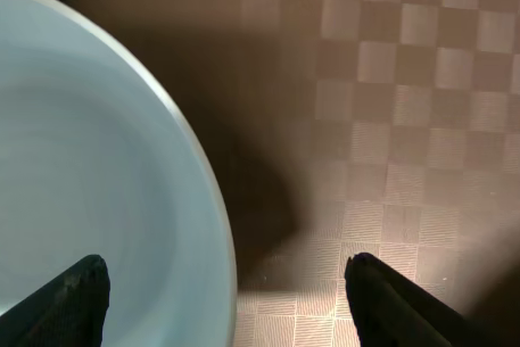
Q: Determine whether the small light-blue bowl near 11,165 is within 6 inches of the end-effector fingertips. True or false?
A: True.
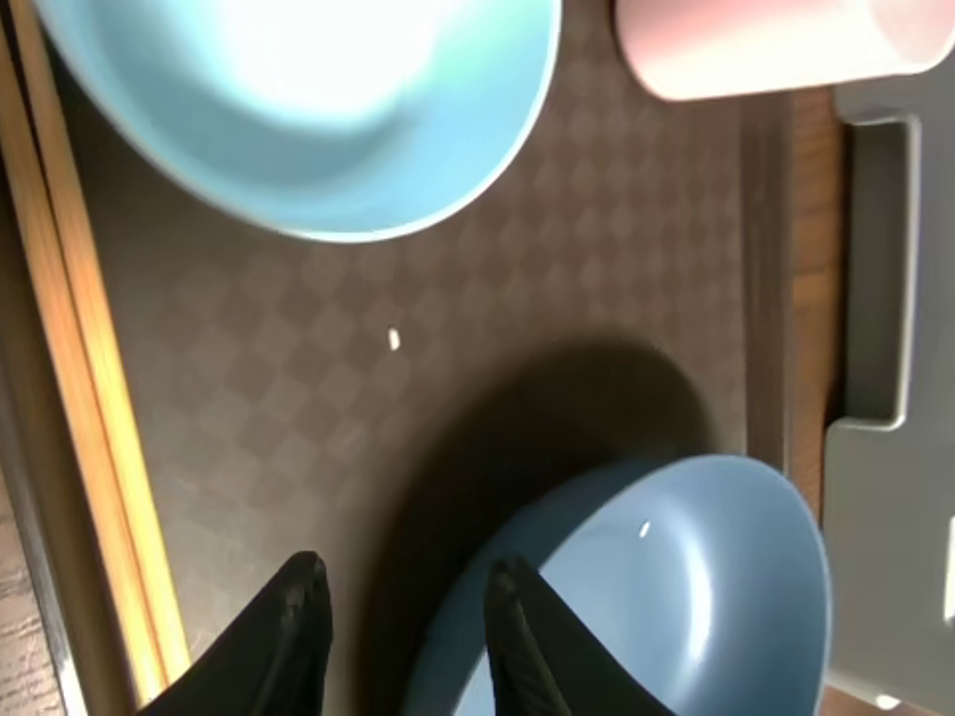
Q: Determine whether the thin wooden chopsticks is within 8 inches of the end-effector fingertips. True or false?
A: True.
